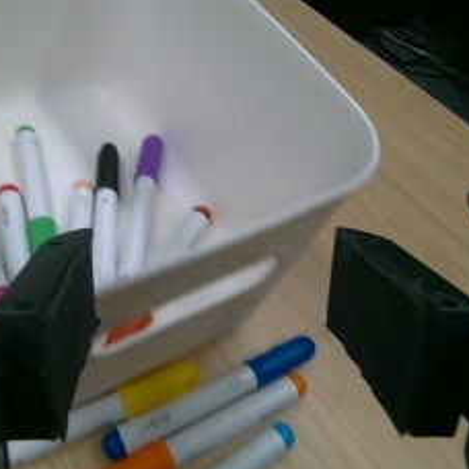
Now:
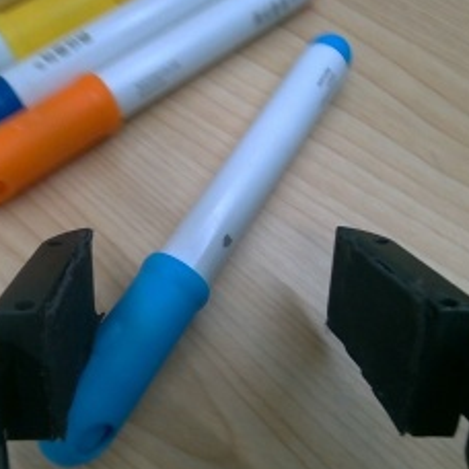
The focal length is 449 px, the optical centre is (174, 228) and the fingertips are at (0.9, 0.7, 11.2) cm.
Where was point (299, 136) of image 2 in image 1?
out of view
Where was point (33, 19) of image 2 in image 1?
[141, 392]
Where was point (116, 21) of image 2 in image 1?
[184, 406]
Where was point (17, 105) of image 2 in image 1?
[123, 453]
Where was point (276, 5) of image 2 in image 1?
[275, 410]
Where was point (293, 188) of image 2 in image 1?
out of view
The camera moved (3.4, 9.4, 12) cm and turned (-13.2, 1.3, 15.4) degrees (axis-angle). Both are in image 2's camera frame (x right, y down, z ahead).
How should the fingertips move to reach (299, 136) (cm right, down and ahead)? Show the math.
Match in image 1: out of view, so can't triangulate
Estimated depth ≈ 12.0 cm
Right of the camera = (x - centre x) · depth / focal length = (299 - 174) · 12.0 / 449 = 3.3 cm
Down from the camera = (y - centre y) · depth / focal length = (136 - 228) · 12.0 / 449 = -2.5 cm
From the fingertips = (right, down, depth) - fingertips = (3.3, -2.5, 12.0) - (0.9, 0.7, 11.2) = (2.4, -3.2, 0.8) cm
Between the fingers? no
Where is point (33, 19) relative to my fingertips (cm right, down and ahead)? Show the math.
Match in image 1: (141, 392)
Lens distortion: small
Corrected for the turn = (141, 392) rotated by (13.2, -1.3, -15.4) degrees = (162, 287)
Shift in y = 287 - 19 = 268 px
Pixels from centre = 287 - 228 = 59 px
Depth = (focal length · move down - pixels from centre · move ahead) / shift = (449 · 9.4 - 59 · 12) / 268 = (4220.6 - 708) / 268 = 3512.6 / 268 = 13.1 cm
Right of the camera = (x - centre x) · depth / focal length = (33 - 174) · 13.1 / 449 = -4.1 cm
Down from the camera = (y - centre y) · depth / focal length = (19 - 228) · 13.1 / 449 = -6.1 cm
From the fingertips = (right, down, depth) - fingertips = (-4.1, -6.1, 13.1) - (0.9, 0.7, 11.2) = (-5.0, -6.8, 1.9) cm
Between the fingers? no
